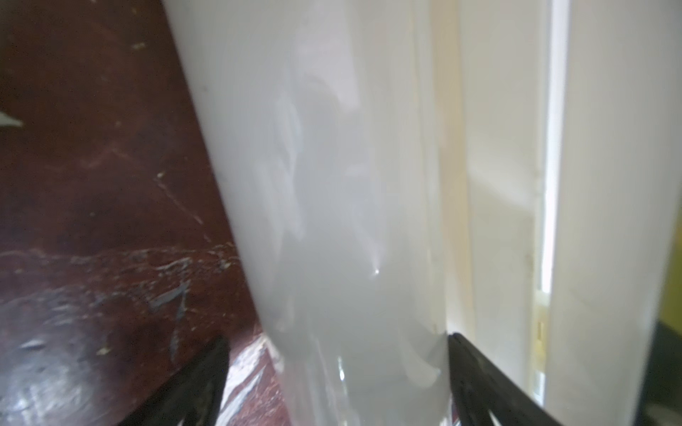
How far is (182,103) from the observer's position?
0.083m

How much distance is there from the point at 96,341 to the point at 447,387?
0.415 feet

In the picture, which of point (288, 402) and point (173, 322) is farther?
point (288, 402)

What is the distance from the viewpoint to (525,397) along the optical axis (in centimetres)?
6.2

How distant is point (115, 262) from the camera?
3.07 inches

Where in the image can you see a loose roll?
(332, 184)

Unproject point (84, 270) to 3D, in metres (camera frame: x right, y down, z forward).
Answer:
(-0.078, 0.018, 0.074)

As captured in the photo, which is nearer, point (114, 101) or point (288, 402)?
point (114, 101)

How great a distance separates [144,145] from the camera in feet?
0.257

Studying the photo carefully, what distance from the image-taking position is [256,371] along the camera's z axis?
0.362 feet

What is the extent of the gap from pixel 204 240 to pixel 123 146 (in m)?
0.038

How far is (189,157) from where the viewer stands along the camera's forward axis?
86 mm

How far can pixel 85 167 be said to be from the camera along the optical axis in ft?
0.234

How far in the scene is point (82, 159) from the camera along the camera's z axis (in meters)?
0.071

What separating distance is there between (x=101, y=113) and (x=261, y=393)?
4.76 inches

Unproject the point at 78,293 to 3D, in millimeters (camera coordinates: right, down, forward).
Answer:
(-80, 24, 74)

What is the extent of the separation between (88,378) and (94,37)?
99 mm

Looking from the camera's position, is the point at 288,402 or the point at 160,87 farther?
the point at 288,402
